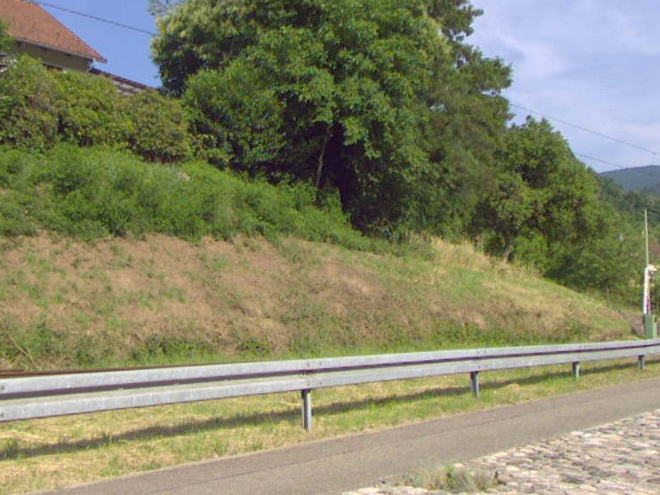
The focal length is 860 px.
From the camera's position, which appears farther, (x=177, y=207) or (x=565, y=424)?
(x=177, y=207)

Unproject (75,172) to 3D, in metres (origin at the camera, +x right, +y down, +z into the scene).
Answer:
(-7.64, -2.21, 25.18)

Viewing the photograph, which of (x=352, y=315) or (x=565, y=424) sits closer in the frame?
(x=565, y=424)

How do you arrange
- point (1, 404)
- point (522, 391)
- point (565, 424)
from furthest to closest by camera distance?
point (522, 391), point (565, 424), point (1, 404)

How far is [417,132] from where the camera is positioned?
3914cm

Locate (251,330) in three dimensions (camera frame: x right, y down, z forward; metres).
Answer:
(-2.24, 2.27, 24.31)

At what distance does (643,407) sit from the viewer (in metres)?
12.4

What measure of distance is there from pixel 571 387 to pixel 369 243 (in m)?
20.2

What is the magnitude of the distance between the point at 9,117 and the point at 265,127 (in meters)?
11.6

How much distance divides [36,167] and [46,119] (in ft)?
7.59

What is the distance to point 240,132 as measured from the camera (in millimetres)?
34494

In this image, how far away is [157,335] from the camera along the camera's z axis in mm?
21357

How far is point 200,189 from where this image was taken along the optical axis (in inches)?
1193

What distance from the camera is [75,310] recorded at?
20.6 m

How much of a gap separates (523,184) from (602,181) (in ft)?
18.0

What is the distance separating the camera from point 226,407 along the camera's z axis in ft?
31.9

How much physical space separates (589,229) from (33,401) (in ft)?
153

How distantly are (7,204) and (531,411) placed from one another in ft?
53.9

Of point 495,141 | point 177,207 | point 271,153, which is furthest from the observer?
point 495,141

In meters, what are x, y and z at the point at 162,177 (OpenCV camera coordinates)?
(-5.25, -2.12, 26.65)

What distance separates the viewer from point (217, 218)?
2879 centimetres

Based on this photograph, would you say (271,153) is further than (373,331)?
Yes

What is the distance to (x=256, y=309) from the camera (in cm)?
2515
